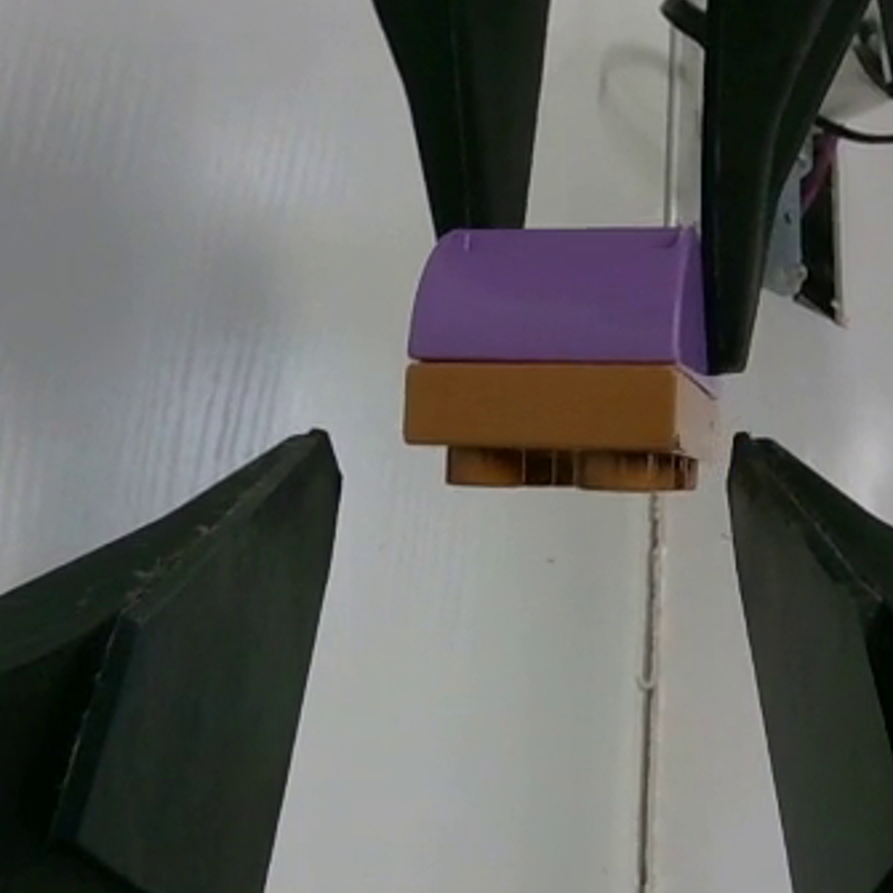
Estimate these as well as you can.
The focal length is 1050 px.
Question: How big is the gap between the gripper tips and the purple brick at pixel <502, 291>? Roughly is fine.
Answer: Close to 4 centimeters.

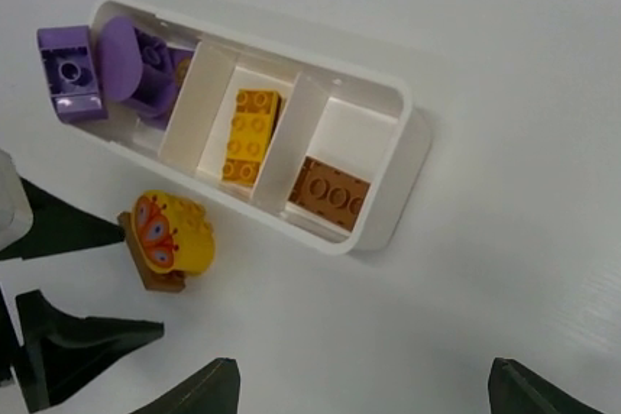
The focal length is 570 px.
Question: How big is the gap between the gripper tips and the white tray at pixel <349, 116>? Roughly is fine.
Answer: Close to 26 centimeters.

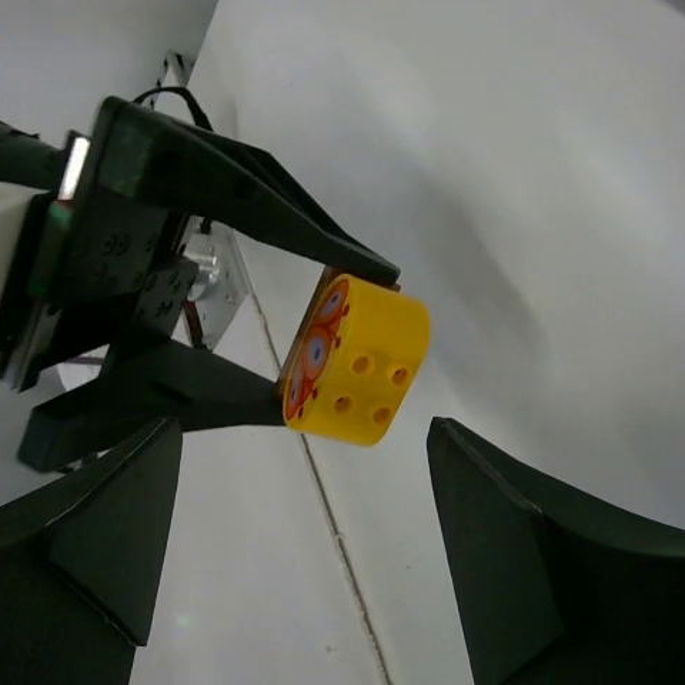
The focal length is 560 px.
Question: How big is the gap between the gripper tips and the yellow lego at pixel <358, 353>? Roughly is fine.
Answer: Close to 5 centimeters.

